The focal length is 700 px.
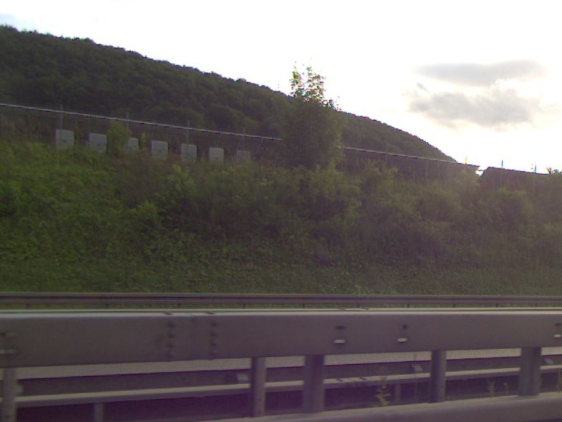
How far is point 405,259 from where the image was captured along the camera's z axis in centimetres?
2996

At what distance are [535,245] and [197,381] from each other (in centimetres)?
3128

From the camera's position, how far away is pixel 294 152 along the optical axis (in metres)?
34.6

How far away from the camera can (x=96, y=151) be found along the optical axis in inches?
1204

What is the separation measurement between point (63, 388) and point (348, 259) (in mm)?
24971

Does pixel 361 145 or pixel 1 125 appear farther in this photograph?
pixel 361 145

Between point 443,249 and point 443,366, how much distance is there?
26745mm

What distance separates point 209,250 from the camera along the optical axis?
2714 centimetres

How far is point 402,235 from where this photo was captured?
100ft

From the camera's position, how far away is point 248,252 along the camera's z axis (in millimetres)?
27636

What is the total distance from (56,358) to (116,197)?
83.7 ft

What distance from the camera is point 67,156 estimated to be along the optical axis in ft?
97.7

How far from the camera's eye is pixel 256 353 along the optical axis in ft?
10.3

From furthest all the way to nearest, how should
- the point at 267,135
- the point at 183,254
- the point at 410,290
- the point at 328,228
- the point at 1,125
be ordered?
the point at 267,135, the point at 1,125, the point at 328,228, the point at 183,254, the point at 410,290

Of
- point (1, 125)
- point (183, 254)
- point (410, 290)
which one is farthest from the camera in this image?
point (1, 125)

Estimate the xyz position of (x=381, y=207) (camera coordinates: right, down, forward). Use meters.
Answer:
(4.62, -0.17, 32.05)

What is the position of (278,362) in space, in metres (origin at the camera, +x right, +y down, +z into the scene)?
(-0.01, 0.69, 3.35)

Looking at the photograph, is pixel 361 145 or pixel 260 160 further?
pixel 361 145

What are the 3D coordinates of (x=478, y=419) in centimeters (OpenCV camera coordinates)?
(94, 96, 321)

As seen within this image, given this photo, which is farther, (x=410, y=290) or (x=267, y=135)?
(x=267, y=135)

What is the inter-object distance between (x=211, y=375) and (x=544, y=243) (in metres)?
31.5

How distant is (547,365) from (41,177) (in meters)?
25.3

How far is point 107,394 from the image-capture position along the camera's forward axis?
4070mm
